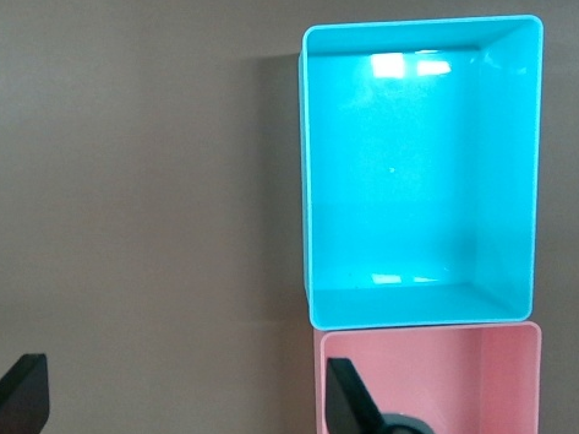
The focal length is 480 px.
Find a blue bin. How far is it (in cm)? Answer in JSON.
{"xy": [421, 108], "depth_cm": 57.8}
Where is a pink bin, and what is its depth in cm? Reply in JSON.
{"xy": [468, 378], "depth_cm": 60.9}
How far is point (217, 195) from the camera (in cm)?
59.4
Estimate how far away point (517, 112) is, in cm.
51.0
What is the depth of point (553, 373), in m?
0.612
